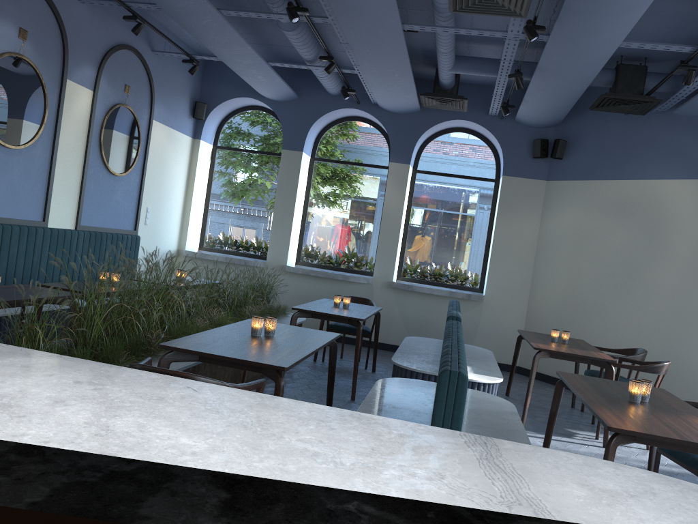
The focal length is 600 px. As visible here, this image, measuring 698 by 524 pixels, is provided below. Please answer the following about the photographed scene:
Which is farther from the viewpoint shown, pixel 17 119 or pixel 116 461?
pixel 17 119

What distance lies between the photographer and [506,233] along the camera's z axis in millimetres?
8390

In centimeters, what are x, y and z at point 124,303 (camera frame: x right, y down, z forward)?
(-141, 26, 380)

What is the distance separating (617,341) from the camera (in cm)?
722

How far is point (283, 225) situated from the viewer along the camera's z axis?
8.94 metres

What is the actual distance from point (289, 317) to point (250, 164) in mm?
3397

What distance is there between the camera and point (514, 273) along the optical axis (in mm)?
8369

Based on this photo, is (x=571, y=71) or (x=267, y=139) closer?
(x=571, y=71)

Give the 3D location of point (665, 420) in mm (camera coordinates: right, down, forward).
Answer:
(1602, 802, 3059)

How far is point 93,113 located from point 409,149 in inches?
164

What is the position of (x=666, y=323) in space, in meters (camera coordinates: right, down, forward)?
(3.56, 0.69, 6.77)

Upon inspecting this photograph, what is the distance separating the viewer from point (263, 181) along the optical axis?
951 centimetres

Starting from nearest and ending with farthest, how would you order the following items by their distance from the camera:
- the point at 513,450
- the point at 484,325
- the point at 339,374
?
the point at 513,450, the point at 339,374, the point at 484,325

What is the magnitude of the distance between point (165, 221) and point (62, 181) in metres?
2.38

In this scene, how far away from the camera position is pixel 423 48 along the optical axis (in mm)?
7309

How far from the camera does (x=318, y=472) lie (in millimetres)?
783

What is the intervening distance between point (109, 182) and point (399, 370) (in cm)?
424

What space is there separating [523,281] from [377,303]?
2064 mm

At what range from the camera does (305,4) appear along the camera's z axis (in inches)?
255

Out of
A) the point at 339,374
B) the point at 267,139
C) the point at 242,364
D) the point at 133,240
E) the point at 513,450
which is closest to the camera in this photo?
the point at 513,450

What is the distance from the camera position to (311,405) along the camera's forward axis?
3.60 feet

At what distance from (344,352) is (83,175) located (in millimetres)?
3842
